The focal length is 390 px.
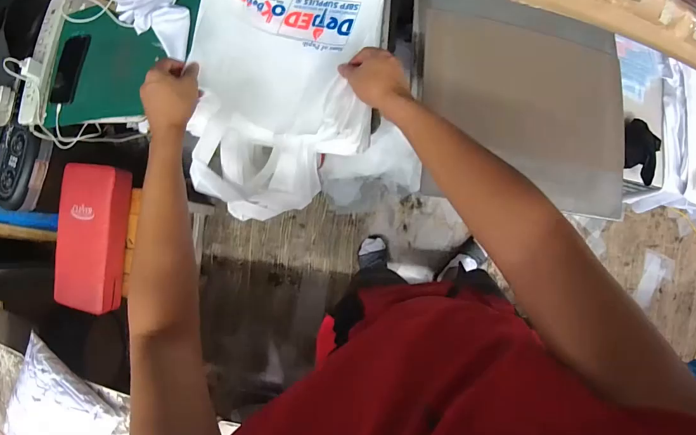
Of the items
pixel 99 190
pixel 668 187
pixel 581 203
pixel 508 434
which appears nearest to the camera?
pixel 508 434

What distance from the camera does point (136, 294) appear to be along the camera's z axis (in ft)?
1.177

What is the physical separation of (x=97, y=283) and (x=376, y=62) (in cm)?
85.8

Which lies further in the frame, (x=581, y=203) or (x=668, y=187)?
(x=668, y=187)

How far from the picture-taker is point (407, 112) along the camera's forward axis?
1.427 ft

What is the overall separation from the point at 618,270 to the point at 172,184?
1.765 m

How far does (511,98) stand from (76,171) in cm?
106.3

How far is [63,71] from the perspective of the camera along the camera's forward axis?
2.259 feet

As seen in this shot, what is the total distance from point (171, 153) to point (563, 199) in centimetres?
58.0

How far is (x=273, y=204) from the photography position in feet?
2.087

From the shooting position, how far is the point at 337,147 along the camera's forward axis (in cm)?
61.7

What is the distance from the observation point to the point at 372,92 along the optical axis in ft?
1.520

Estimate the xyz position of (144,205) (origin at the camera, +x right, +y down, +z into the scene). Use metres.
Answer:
(-0.226, -0.015, 0.396)

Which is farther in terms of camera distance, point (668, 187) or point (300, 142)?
point (668, 187)

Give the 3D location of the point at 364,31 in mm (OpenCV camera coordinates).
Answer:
(28, -302, 589)

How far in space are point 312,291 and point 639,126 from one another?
119.0 cm

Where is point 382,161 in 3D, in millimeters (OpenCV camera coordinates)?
(128, -209, 1450)

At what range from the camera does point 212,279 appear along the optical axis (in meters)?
1.442

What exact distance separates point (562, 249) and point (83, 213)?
3.510 feet

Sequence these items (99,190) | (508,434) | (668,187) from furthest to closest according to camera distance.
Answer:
(99,190) > (668,187) > (508,434)

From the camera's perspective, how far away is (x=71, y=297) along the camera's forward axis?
2.796ft

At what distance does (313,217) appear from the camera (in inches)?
56.81
